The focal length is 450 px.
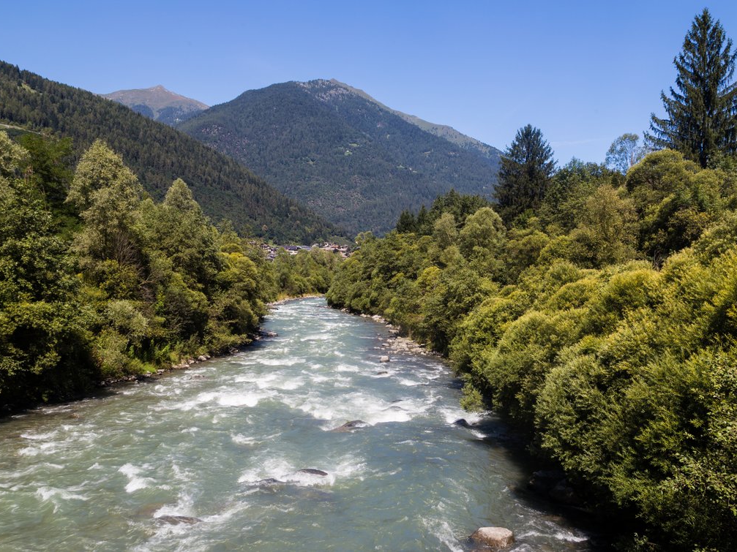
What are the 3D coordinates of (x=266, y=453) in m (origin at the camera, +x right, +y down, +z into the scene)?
(-5.63, 9.86, 25.19)

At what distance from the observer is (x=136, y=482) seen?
21.3m

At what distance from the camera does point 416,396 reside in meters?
36.6

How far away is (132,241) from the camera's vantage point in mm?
43979

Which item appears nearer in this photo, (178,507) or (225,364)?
(178,507)

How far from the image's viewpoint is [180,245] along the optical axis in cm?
5202

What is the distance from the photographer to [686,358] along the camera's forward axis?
15143 mm

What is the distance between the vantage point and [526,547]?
16705 mm

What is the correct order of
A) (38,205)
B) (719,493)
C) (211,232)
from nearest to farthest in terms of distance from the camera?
(719,493) < (38,205) < (211,232)

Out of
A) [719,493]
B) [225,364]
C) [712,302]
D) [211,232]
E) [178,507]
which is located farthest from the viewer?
[211,232]

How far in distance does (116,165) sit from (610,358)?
46387 mm

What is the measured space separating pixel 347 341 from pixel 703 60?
57638 millimetres

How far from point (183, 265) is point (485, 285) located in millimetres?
33765

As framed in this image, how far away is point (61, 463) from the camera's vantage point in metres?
22.9

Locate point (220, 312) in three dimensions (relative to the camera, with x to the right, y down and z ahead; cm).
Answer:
(-1726, 430, 5329)

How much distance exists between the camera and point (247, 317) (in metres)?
59.2

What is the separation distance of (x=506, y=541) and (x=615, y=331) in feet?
35.0

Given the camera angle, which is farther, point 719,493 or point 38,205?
point 38,205

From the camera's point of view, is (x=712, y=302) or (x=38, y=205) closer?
(x=712, y=302)

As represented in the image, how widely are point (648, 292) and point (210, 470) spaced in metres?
22.9

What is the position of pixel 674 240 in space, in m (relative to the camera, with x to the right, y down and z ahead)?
(25.97, -2.96, 38.01)

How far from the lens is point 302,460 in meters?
24.4

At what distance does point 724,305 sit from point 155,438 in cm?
2834
